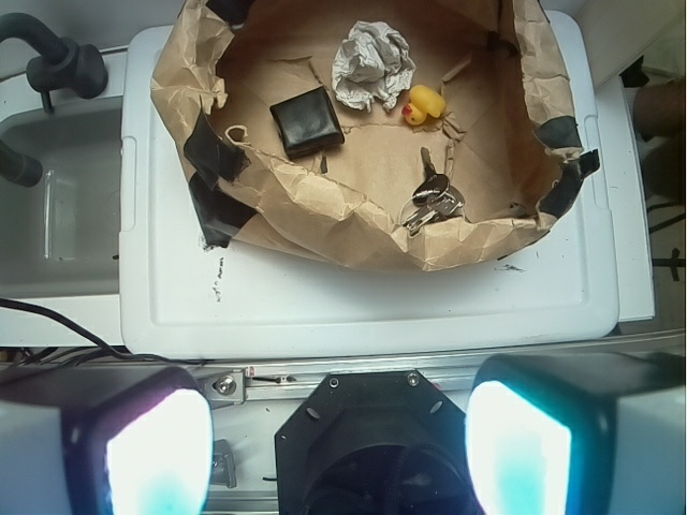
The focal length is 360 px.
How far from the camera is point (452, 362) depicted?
0.285m

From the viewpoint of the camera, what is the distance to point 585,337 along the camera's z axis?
28.3 centimetres

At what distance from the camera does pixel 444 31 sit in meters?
0.279

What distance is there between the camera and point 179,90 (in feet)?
0.651

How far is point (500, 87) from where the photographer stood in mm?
275

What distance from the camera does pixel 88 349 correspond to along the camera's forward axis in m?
0.306

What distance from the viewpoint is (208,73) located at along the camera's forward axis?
8.18 inches
